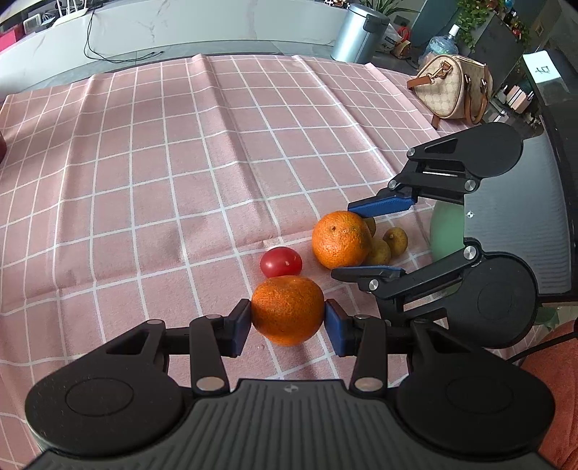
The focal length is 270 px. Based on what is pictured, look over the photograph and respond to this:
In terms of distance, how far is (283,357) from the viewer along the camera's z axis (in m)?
0.173

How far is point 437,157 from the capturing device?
147 millimetres

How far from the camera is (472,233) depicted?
0.366 ft

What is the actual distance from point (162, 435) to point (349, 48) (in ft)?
5.500

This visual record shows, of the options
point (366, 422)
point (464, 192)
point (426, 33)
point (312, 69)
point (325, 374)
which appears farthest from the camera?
point (426, 33)

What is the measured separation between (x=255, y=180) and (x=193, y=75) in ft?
0.688

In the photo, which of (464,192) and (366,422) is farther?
(464,192)

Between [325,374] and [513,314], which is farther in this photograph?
[325,374]

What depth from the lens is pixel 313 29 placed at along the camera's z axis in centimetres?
129.3

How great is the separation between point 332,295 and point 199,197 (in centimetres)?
13.5

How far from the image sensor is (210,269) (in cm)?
19.0

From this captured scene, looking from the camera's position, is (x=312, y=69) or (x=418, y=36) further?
(x=418, y=36)

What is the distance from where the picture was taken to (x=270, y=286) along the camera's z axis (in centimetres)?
14.9

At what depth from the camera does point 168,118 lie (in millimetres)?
253

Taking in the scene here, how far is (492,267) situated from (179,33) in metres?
1.595

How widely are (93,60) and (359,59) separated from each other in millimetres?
1489

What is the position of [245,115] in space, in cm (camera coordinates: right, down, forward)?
(-5.1, -14.2, 28.0)

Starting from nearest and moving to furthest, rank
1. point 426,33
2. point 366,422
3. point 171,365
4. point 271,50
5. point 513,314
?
point 366,422 → point 513,314 → point 171,365 → point 271,50 → point 426,33

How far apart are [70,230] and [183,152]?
5.07 inches

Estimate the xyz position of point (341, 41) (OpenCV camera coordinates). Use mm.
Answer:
(297, -1157, 1227)

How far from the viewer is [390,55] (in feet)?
5.649

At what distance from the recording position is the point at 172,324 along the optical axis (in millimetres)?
164

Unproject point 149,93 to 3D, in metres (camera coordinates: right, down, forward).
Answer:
(-0.177, -0.185, 0.268)
